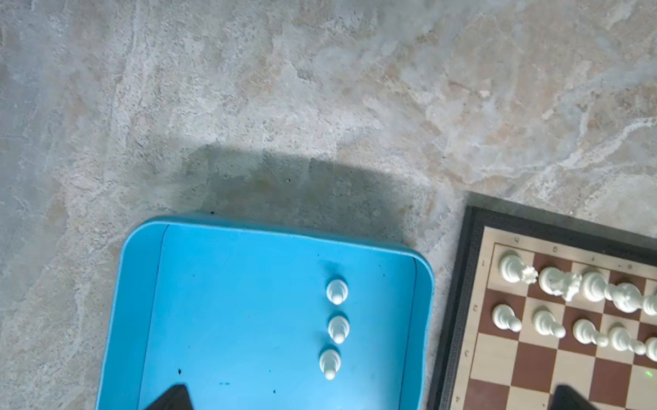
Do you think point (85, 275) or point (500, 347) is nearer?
point (500, 347)

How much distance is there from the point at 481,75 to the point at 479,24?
0.125 feet

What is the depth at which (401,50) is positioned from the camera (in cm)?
27.7

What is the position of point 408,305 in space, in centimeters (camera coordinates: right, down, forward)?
(6.1, 7.0, 27.7)

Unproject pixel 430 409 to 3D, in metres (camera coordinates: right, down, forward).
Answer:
(0.076, 0.141, 0.273)

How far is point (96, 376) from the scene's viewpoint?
28.4 centimetres

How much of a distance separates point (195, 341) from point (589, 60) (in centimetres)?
36.3

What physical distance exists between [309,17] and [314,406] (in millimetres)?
269

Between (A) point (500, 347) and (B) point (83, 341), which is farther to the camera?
(B) point (83, 341)

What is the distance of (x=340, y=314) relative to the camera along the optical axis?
0.278m

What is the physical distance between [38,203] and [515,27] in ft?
1.219

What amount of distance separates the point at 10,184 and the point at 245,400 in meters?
0.216

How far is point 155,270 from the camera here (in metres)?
0.275

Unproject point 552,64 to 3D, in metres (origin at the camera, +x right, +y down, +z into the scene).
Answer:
(0.180, -0.105, 0.276)

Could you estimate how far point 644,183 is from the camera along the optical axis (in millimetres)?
276

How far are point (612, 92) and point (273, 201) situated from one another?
28.3 centimetres

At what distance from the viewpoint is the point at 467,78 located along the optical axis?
277mm

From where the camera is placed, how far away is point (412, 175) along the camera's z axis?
0.279 meters

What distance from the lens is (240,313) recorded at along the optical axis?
27.9cm

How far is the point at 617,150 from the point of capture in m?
0.276
